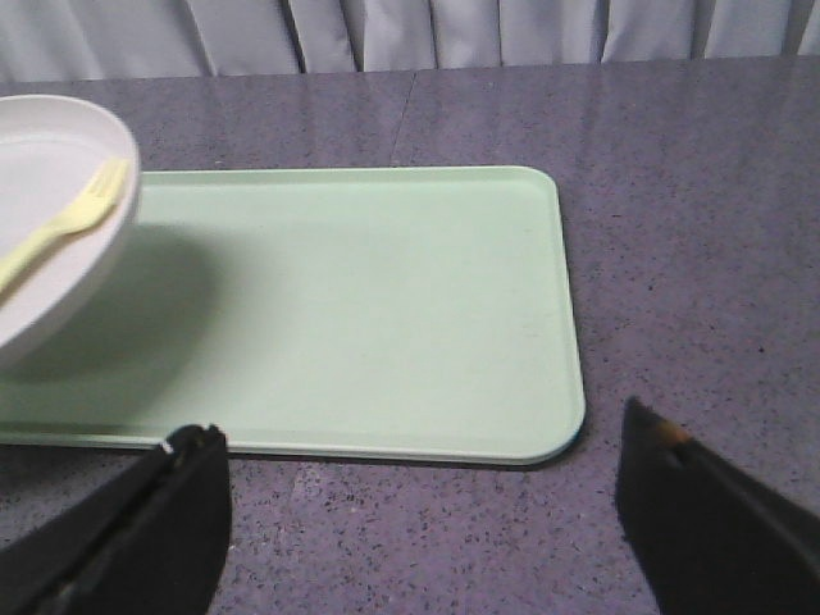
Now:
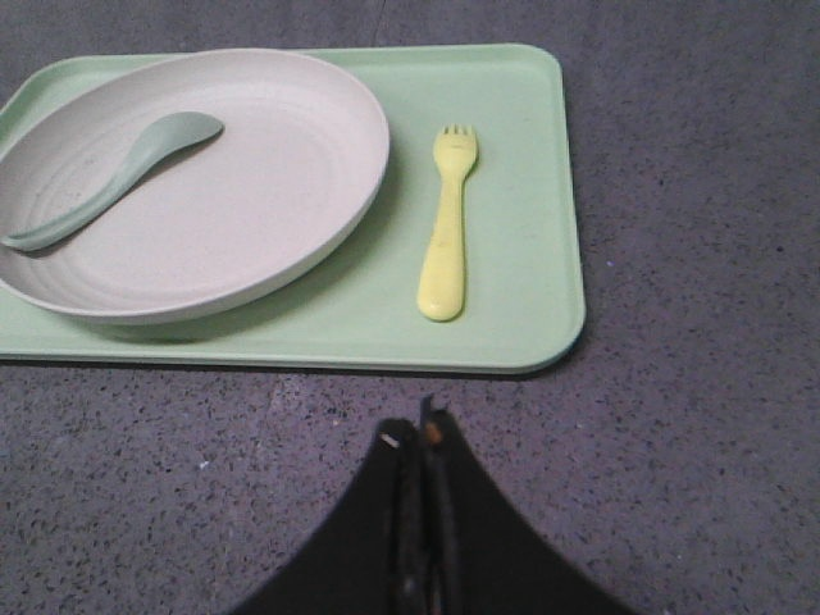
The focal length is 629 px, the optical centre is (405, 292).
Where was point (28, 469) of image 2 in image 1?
hidden
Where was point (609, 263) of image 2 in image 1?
[605, 361]
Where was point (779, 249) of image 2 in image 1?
[761, 350]
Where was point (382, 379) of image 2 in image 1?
[397, 468]
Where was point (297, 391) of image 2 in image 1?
[318, 478]
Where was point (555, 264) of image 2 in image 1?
[556, 362]
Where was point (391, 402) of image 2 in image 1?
[405, 491]
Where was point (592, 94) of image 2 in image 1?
[585, 209]
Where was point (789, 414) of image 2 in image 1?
hidden
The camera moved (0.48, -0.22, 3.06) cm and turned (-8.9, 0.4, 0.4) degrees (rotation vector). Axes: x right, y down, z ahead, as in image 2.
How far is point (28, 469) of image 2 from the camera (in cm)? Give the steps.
Same point in image 1: hidden, so can't triangulate
Depth by eye ~ 27.0 cm
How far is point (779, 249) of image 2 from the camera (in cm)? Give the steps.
Same point in image 1: (761, 350)
Lens distortion: small
Corrected for the turn = (761, 350) rotated by (8.9, -0.4, -0.4) degrees = (755, 250)
Disparity in x = 755 - 779 = -24 px
Pixels from centre = 755 - 405 = 350 px
Depth = (focal length * move right - pixels from centre * move ahead) / disparity = (629 * 0.48 - 350 * 3.06) / (-24) = (301.92 - 1071) / (-24) = -769.08 / (-24) = 32.0 cm
